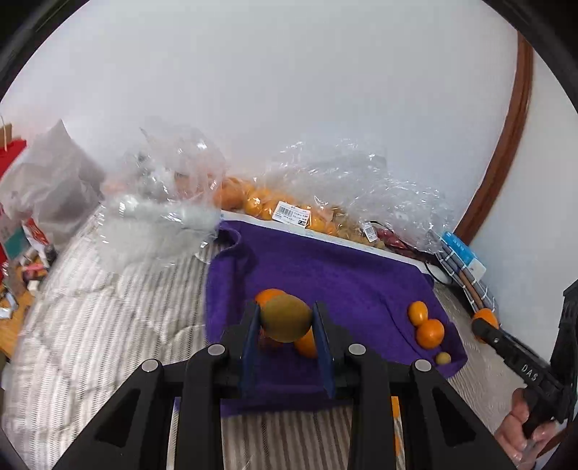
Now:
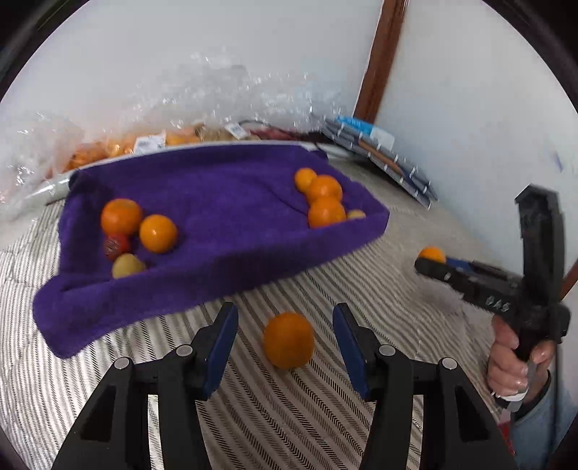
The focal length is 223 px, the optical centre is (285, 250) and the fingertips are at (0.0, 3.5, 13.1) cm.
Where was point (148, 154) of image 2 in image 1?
[293, 232]
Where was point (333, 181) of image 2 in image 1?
[440, 326]
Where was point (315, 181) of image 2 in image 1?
[426, 322]
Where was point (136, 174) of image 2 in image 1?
[279, 248]
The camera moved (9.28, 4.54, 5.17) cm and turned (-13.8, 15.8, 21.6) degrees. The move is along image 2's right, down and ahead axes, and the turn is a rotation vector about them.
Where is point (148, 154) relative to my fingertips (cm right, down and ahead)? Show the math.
Match in image 1: (293, 232)
Lens distortion: too large to triangulate
Depth: about 23.1 cm
Right of the camera: about -17.9 cm
Down from the camera: about -12.6 cm
From the fingertips = (right, down, depth) - fingertips = (-17.9, -12.6, 23.1) - (0.0, 3.5, 13.1) = (-17.9, -16.1, 10.0) cm
Would the fingertips close on that exact spot? no
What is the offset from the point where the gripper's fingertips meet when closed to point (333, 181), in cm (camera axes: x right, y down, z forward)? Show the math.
Match in image 1: (440, 326)
Lens distortion: too large to triangulate
Depth: about 23.9 cm
Right of the camera: about 5.5 cm
Down from the camera: about -7.8 cm
From the fingertips = (right, down, depth) - fingertips = (5.5, -7.8, 23.9) - (0.0, 3.5, 13.1) = (5.5, -11.3, 10.8) cm
Would the fingertips close on that exact spot? no
